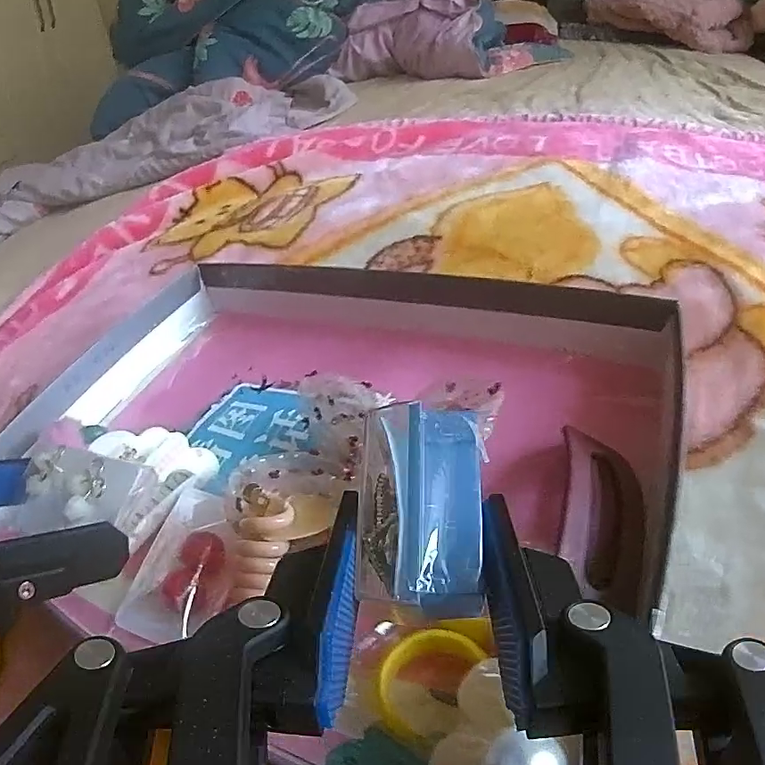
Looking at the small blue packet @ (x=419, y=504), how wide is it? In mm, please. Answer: I'd say 25 millimeters.
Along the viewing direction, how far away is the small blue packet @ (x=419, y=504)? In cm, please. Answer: The depth is 10.8 centimeters.
